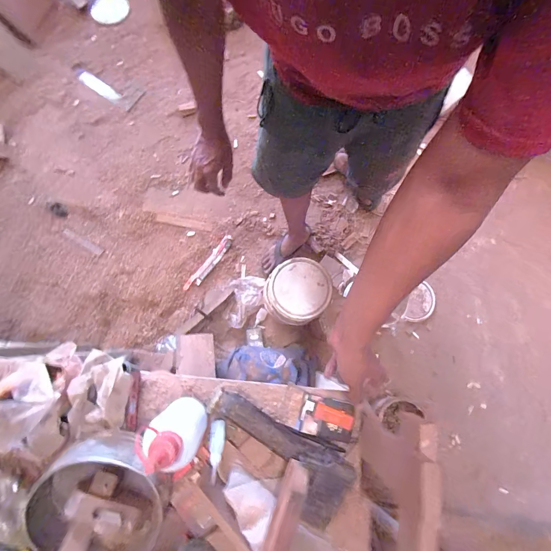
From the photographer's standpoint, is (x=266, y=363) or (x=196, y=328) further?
(x=196, y=328)

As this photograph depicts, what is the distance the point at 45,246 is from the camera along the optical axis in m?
1.374

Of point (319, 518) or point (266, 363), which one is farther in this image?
point (266, 363)

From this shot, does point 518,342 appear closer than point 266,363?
No

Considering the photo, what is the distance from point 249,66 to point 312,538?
5.907ft

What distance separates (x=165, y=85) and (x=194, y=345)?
1.380 m

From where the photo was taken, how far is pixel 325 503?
0.516 meters

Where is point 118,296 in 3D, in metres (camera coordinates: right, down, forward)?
(-0.641, 0.087, 1.301)

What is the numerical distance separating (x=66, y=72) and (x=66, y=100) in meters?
0.155

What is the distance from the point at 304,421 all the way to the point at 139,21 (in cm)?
213.6

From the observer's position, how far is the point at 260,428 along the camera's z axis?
502 millimetres

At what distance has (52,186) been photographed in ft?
4.791

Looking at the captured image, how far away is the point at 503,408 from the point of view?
1.393 m

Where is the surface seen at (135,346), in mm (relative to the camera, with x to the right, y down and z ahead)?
(-550, 277, 1254)

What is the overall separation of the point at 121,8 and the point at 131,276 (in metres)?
1.537

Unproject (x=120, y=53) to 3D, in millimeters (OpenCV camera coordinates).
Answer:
(-808, -1150, 1656)

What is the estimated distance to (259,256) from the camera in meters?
1.414

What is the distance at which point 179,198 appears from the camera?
4.822ft

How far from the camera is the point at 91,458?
436 mm

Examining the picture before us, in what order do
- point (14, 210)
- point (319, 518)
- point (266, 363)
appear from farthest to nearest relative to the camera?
point (14, 210), point (266, 363), point (319, 518)

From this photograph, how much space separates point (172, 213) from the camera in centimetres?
144.3

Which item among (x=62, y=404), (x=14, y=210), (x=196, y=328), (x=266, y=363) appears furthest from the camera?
(x=14, y=210)

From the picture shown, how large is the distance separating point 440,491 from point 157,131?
6.505 feet
